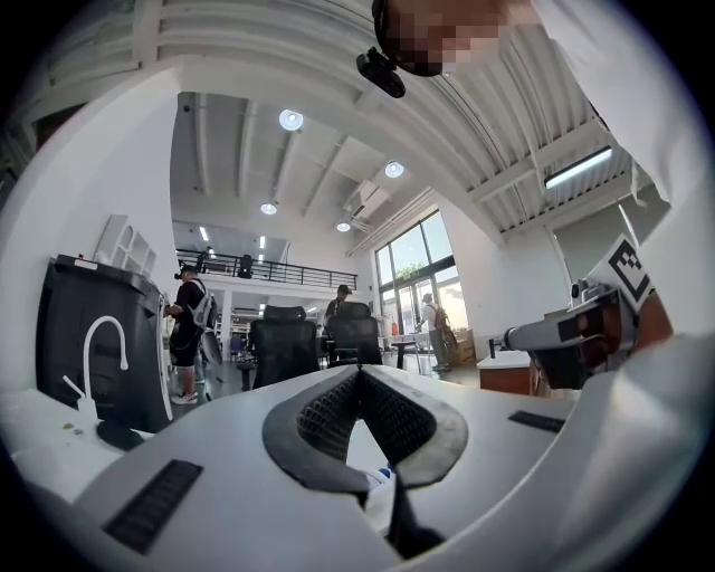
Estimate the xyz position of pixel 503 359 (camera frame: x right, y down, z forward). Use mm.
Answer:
(1350, 698, 1149)

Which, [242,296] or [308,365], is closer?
[308,365]

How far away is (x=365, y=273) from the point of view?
270.47 inches

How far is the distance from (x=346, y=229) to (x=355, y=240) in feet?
4.213

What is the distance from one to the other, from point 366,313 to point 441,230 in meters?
4.247

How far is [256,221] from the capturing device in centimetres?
502.8

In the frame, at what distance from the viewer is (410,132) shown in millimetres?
1332

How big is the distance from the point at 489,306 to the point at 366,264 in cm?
468.4

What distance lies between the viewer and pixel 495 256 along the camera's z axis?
126.12 inches

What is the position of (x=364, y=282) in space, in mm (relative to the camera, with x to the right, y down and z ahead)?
(407, -24, 6853)

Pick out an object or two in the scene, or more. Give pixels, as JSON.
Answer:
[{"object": "bottle", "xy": [380, 479]}]

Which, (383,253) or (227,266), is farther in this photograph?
(383,253)

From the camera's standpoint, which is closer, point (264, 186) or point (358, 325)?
point (358, 325)

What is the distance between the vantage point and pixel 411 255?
18.217 feet

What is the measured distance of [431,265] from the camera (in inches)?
191.94

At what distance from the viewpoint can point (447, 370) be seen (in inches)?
118.12

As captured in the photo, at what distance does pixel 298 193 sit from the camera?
5.376 metres

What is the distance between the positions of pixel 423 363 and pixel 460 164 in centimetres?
400.5
